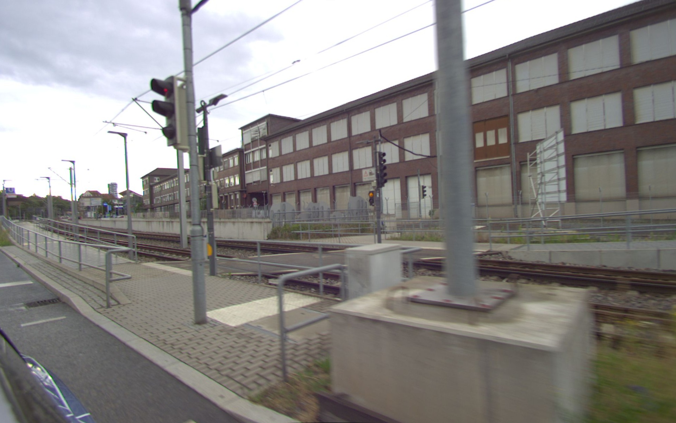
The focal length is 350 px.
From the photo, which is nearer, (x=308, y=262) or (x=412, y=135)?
(x=308, y=262)

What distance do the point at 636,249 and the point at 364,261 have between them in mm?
7029

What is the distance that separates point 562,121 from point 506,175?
6.16m

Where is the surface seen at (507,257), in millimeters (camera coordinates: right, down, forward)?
(5378, 1424, 10803)

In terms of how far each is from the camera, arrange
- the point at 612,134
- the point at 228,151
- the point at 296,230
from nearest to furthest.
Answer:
1. the point at 296,230
2. the point at 612,134
3. the point at 228,151

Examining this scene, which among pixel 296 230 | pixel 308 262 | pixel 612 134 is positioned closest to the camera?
pixel 308 262

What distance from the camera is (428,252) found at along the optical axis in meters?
11.7

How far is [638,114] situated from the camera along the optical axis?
2629 cm

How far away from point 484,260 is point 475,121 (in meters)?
8.80

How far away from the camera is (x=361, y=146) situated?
149 feet

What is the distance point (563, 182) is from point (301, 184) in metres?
42.4

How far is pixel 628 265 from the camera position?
919 cm

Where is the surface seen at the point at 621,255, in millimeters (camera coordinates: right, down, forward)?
(7635, 1170, 9287)

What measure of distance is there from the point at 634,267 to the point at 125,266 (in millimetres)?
14161

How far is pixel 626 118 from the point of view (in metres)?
26.7

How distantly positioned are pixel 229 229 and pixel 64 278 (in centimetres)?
1548

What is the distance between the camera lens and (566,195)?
47.3ft

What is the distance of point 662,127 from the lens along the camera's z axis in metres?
25.4

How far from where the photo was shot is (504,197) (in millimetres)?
33360

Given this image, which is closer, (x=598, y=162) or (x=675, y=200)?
(x=675, y=200)

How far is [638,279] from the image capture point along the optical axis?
7.22 m

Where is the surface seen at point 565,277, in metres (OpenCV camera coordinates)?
(5.10, 1.42, 7.68)
